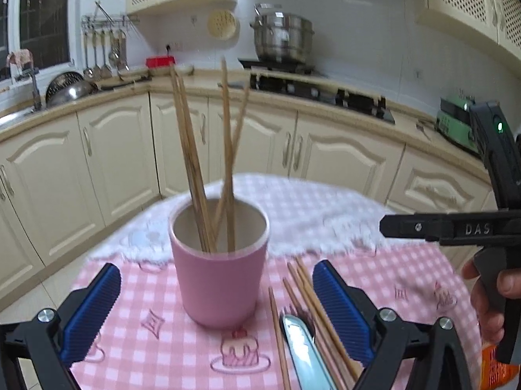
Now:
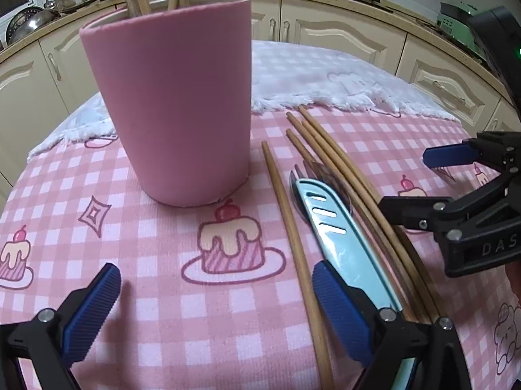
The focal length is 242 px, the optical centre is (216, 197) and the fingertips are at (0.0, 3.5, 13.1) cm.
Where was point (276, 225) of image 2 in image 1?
[267, 343]
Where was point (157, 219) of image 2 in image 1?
[196, 333]
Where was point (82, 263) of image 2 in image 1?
[145, 353]
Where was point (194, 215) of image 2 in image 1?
[219, 333]
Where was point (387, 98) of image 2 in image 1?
[365, 240]
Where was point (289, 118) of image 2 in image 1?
[287, 265]
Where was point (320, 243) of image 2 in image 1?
[292, 353]
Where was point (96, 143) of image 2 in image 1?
[148, 267]
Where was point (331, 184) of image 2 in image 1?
[305, 319]
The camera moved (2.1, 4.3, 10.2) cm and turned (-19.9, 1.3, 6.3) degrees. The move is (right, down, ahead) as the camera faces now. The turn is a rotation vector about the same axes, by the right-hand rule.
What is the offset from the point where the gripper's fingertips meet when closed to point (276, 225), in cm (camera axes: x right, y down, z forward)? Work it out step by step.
Same point in image 1: (267, 343)
Lens distortion: too large to triangulate
Depth by eye: about 13.6 cm
Right of the camera = (x - centre x) * depth / focal length = (276 - 216) * 13.6 / 242 = 3.4 cm
Down from the camera = (y - centre y) * depth / focal length = (225 - 197) * 13.6 / 242 = 1.6 cm
From the fingertips = (right, down, depth) - fingertips = (3.4, 1.6, 13.6) - (0.0, 3.5, 13.1) = (3.4, -1.9, 0.5) cm
Between the fingers? maybe
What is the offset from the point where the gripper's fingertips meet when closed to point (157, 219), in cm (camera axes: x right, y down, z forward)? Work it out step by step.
Same point in image 1: (196, 333)
Lens distortion: large, but it has little effect on this depth
Without the rotation = (196, 333) rotated by (19.9, -1.3, -6.3) degrees = (202, 239)
Disparity in x = 202 - 157 = 45 px
Pixels from centre = 202 - 216 = -14 px
Depth = (focal length * move right - pixels from centre * move ahead) / disparity = (242 * 2.1 - (-14) * 10.2) / 45 = (508.2 - (-142.8)) / 45 = 651 / 45 = 14.5 cm
Right of the camera = (x - centre x) * depth / focal length = (157 - 216) * 14.5 / 242 = -3.5 cm
Down from the camera = (y - centre y) * depth / focal length = (219 - 197) * 14.5 / 242 = 1.3 cm
From the fingertips = (right, down, depth) - fingertips = (-3.5, 1.3, 14.5) - (0.0, 3.5, 13.1) = (-3.5, -2.2, 1.4) cm
Between the fingers? no
